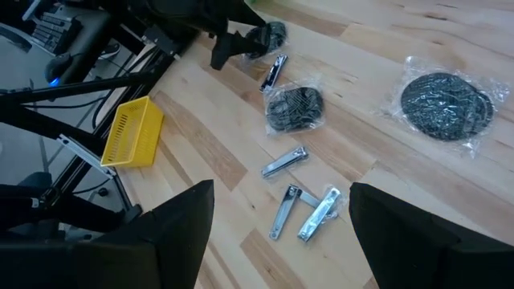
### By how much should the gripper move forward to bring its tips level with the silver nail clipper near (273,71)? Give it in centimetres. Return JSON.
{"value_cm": 38.9}

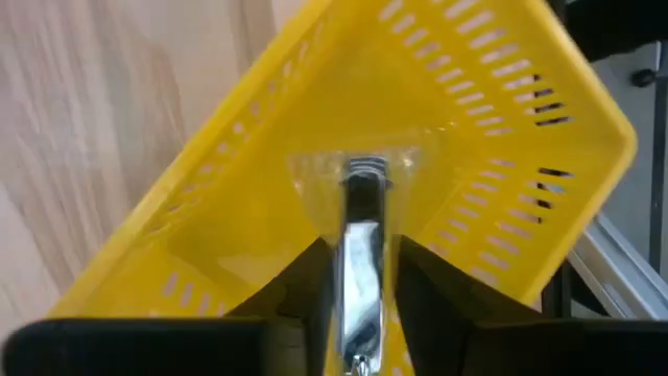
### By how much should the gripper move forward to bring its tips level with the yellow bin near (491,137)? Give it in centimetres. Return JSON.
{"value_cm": 5.2}

